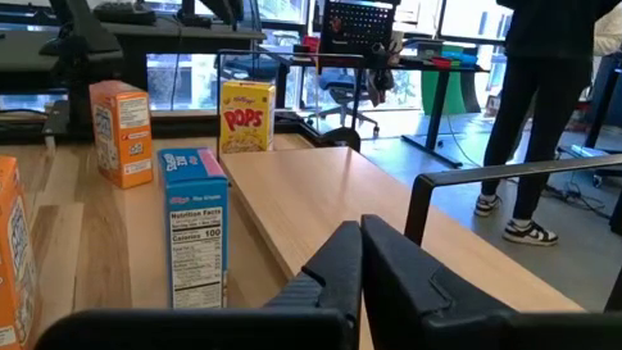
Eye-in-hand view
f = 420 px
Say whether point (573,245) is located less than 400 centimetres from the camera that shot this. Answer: Yep
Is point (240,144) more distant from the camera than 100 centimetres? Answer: Nope
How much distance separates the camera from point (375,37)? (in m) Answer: That's 2.555 metres.
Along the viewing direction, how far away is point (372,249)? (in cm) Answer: It's 8.6 centimetres away.
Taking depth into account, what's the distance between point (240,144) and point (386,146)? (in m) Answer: Somewhere around 2.986 metres.
